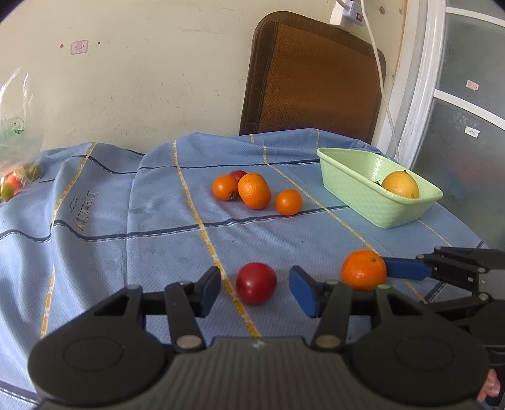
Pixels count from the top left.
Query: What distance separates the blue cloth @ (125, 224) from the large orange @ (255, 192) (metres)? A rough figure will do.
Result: Roughly 0.13 metres.
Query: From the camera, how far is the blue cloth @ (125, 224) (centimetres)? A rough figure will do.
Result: Roughly 20 centimetres.
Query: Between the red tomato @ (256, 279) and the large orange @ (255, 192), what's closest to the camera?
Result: The red tomato.
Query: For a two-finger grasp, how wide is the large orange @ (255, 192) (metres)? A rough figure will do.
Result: Roughly 0.03 metres.
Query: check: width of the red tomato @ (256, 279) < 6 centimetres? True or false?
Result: True.
